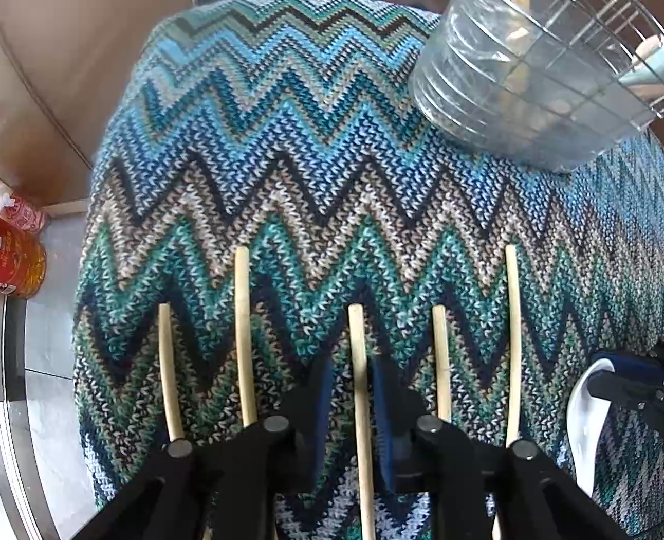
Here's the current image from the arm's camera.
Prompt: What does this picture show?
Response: A black gripper is over a multicoloured zigzag knit cloth with a row of thin wooden sticks, a white spoon at the right, and a clear container by a wire basket at the top right.

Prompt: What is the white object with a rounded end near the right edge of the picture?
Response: It is a white spoon.

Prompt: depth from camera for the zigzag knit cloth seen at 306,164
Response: approx. 0.144 m

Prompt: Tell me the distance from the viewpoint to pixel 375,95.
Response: approx. 0.163 m

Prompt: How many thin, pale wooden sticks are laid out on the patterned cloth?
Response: There are five thin wooden sticks on the cloth.

